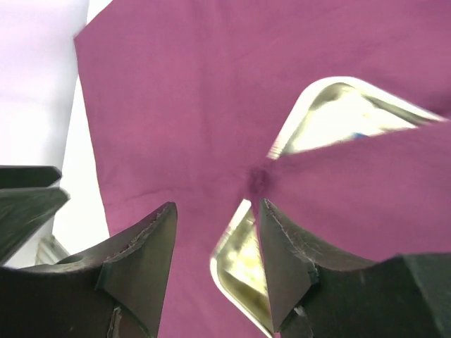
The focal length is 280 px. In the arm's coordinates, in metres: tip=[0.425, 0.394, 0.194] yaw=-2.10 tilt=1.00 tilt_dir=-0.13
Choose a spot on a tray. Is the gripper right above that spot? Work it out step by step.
Tray: pixel (339, 108)
Spot straight below the gripper: (304, 190)
Offset right in the image ~ 0.039 m
Offset up in the image ~ 0.074 m
Image right, in the arm's axes = (cos(yaw), sin(yaw)) = (cos(-2.10), sin(-2.10)) = (-0.505, -0.863)
Image up, in the arm's axes = (-sin(yaw), cos(yaw)) = (0.863, -0.505)
Move = offset right * image right + offset up * image up = 0.039 * (-0.505, -0.863) + 0.074 * (0.863, -0.505) = (0.044, -0.071) m
Goal = tip + move = (0.425, 0.394) + (0.044, -0.071) = (0.469, 0.323) m
Distance to move = sqrt(0.044**2 + (-0.071)**2) = 0.084 m
Lined up (within 0.02 m)? 0.084 >= 0.02, so no
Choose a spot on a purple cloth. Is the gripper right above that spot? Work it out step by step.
Purple cloth: pixel (193, 84)
Spot straight below the gripper: (304, 190)
Offset right in the image ~ -0.136 m
Offset up in the image ~ 0.133 m
Image right, in the arm's axes = (cos(yaw), sin(yaw)) = (cos(-2.10), sin(-2.10)) = (-0.505, -0.863)
Image up, in the arm's axes = (-sin(yaw), cos(yaw)) = (0.863, -0.505)
Move = offset right * image right + offset up * image up = -0.136 * (-0.505, -0.863) + 0.133 * (0.863, -0.505) = (0.183, 0.050) m
Goal = tip + move = (0.425, 0.394) + (0.183, 0.050) = (0.608, 0.444) m
Distance to move = sqrt(0.183**2 + 0.050**2) = 0.190 m
Lined up (within 0.02 m)? 0.190 >= 0.02, so no
